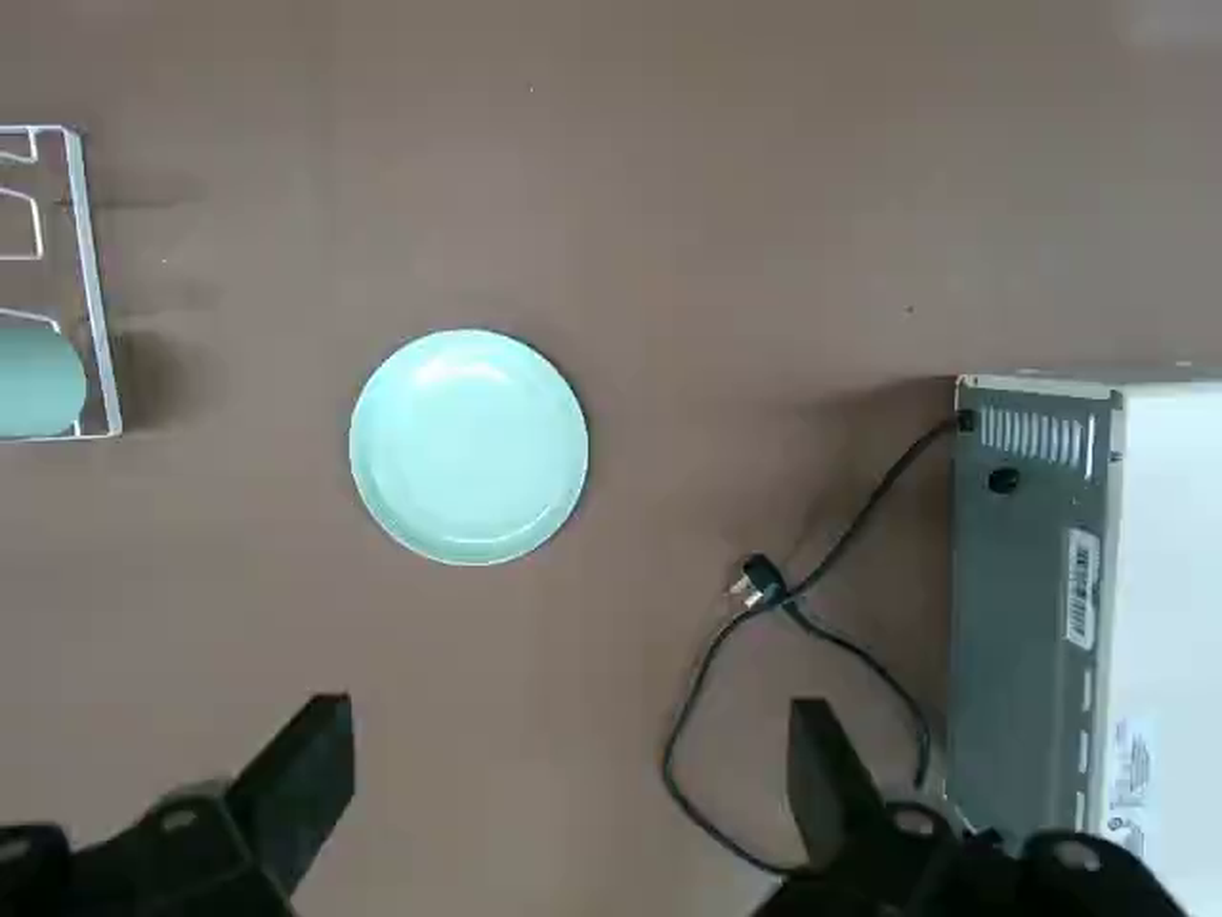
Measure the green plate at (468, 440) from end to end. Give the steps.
True span ≈ 18.6 cm
Opposite edges: (350, 447), (587, 447)
Apparent span = 587 − 350 = 237 px
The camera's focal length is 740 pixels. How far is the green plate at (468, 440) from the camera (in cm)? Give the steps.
Depth = focal length × true span / apparent span = 740 × 18.6 / 237 = 58.1 cm
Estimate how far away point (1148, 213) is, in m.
0.58
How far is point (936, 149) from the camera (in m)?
0.57
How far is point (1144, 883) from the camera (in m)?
0.08
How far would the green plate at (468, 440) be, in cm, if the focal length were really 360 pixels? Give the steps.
Depth = focal length × true span / apparent span = 360 × 18.6 / 237 = 28.3 cm
